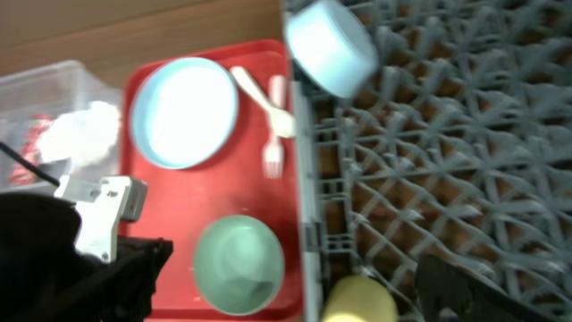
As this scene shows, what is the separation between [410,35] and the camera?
405 mm

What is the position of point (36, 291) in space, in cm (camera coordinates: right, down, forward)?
(-14.3, 7.6, 16.6)

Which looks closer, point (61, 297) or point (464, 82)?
point (61, 297)

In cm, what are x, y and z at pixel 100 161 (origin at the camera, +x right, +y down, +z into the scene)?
(-30.2, 0.2, 47.7)

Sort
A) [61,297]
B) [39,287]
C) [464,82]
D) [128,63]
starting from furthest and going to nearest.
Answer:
1. [128,63]
2. [464,82]
3. [39,287]
4. [61,297]

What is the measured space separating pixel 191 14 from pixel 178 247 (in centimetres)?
40.4

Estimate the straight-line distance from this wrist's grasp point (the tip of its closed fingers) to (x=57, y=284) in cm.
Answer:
17.1

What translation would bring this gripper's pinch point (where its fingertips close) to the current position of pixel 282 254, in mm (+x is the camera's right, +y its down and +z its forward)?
(0, 80, 259)

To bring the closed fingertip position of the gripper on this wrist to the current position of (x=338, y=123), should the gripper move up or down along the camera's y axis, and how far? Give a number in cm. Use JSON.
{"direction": "up", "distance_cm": 8.5}

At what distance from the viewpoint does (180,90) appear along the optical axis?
0.48m

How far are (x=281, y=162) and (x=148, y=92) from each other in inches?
10.25

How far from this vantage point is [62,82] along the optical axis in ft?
1.53

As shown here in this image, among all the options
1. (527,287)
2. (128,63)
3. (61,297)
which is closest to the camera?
(61,297)

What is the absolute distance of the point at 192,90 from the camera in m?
0.48

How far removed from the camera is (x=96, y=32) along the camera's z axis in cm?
56.9

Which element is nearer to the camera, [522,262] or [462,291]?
[462,291]

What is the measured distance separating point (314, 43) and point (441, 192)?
0.24m

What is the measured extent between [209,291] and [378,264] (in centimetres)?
21.1

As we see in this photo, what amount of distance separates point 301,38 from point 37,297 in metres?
0.30

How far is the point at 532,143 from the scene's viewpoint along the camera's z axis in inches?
13.34

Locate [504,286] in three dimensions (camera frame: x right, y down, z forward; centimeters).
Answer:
(24.8, 14.2, 32.2)

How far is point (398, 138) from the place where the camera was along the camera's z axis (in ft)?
1.25

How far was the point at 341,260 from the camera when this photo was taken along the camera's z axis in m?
0.37

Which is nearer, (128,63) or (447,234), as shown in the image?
(447,234)

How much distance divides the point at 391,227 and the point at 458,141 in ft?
0.44

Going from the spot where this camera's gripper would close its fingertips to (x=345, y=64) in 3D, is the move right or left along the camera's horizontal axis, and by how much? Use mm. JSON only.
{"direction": "right", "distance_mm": 68}

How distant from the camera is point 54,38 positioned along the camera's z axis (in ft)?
1.94
